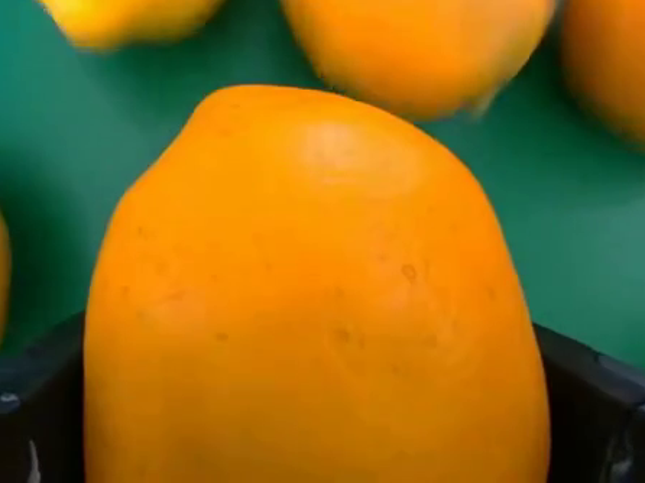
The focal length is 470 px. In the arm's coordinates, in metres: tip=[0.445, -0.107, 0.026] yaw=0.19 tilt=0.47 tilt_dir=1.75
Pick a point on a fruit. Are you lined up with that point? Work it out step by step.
Fruit: pixel (311, 347)
Where the gripper would land: (299, 309)
Offset right in the image ≈ -0.003 m
Offset up in the image ≈ -0.001 m
Image right, in the arm's axes = (cos(yaw), sin(yaw)) = (cos(0.19), sin(0.19)) = (0.982, 0.189)
Image up, in the arm's axes = (-sin(yaw), cos(yaw)) = (-0.189, 0.982)
Move = offset right * image right + offset up * image up = -0.003 * (0.982, 0.189) + (-0.001) * (-0.189, 0.982) = (-0.003, -0.002) m
Goal = tip + move = (0.445, -0.107) + (-0.003, -0.002) = (0.442, -0.109) m
Distance to move = sqrt((-0.003)^2 + (-0.002)^2) = 0.004 m
Lined up (within 0.02 m)? 0.004 < 0.02, so yes
